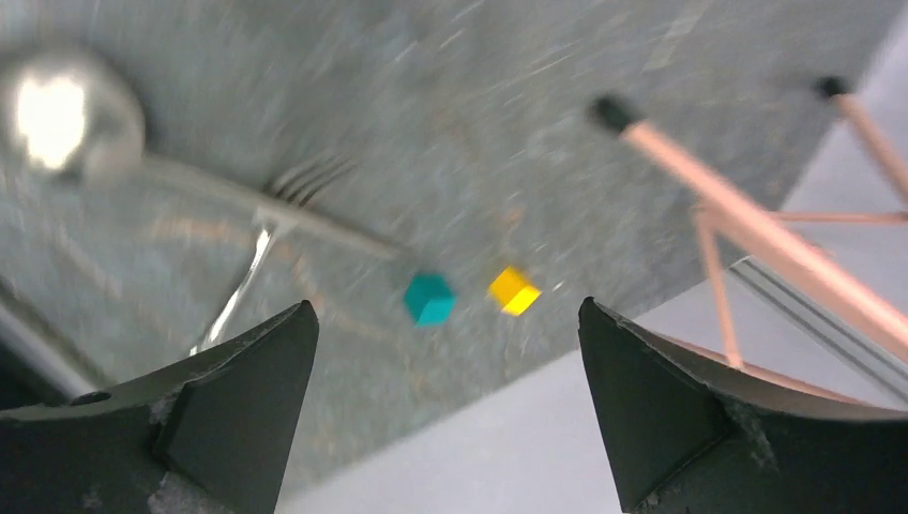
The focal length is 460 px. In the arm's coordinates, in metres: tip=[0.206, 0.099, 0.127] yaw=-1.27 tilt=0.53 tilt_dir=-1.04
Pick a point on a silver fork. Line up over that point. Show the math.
Silver fork: pixel (301, 182)
Spot straight below the gripper: (324, 140)
Gap right in the picture ~ -0.016 m
Gap up in the picture ~ -0.020 m
Picture right, in the arm's axes = (cos(yaw), sin(yaw)) = (cos(-1.27), sin(-1.27)) = (0.296, -0.955)
Picture up, in the arm's axes = (-sin(yaw), cos(yaw)) = (0.955, 0.296)
Move = gap right * picture right + gap up * picture up = -0.016 * (0.296, -0.955) + (-0.020) * (0.955, 0.296) = (-0.024, 0.009) m
Target = tip + move = (0.206, 0.099) + (-0.024, 0.009) = (0.182, 0.108) m
Length of the move = sqrt((-0.024)**2 + 0.009**2) = 0.026 m
Lined up already (within 0.02 m)? 0.026 >= 0.02, so no
